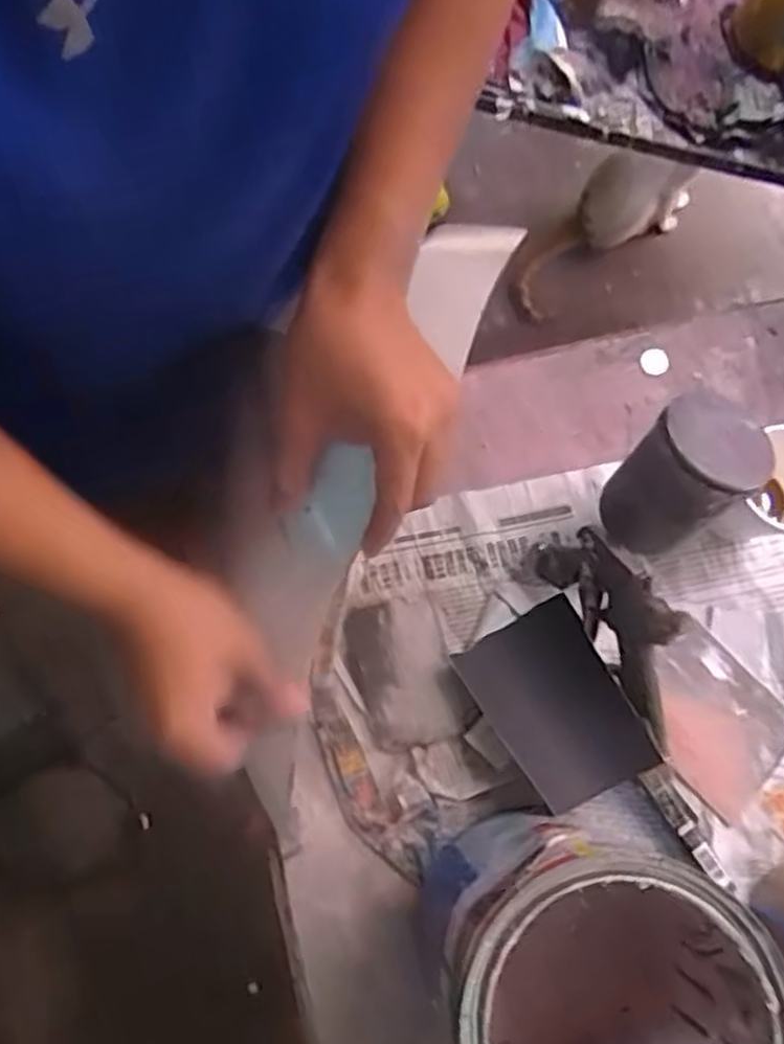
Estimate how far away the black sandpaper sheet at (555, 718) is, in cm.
57.8
